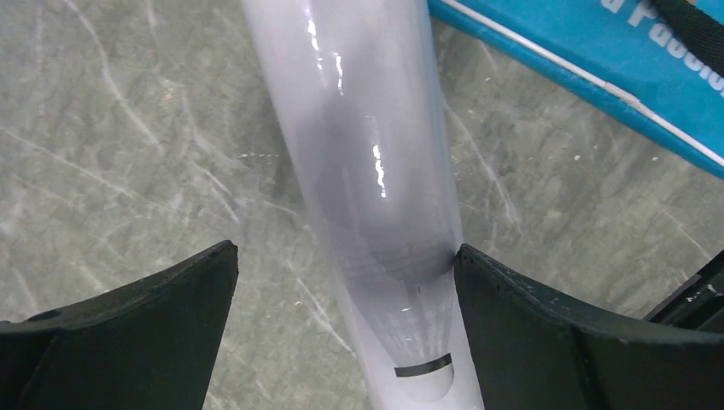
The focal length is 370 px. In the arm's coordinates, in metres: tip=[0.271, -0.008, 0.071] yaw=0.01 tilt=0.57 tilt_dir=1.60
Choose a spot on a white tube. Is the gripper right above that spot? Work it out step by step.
White tube: pixel (345, 49)
Spot straight below the gripper: (345, 250)
Gap right in the picture ~ 0.000 m
Gap up in the picture ~ 0.074 m
Picture right, in the arm's axes = (cos(yaw), sin(yaw)) = (cos(0.01), sin(0.01)) = (1.000, 0.010)
Picture up, in the arm's axes = (-sin(yaw), cos(yaw)) = (-0.010, 1.000)
Move = gap right * picture right + gap up * picture up = 0.000 * (1.000, 0.010) + 0.074 * (-0.010, 1.000) = (-0.001, 0.074) m
New position = tip + move = (0.271, -0.008) + (-0.001, 0.074) = (0.270, 0.066) m
Distance to move = sqrt((-0.001)**2 + 0.074**2) = 0.074 m
Lined up (within 0.02 m)? 0.074 >= 0.02, so no
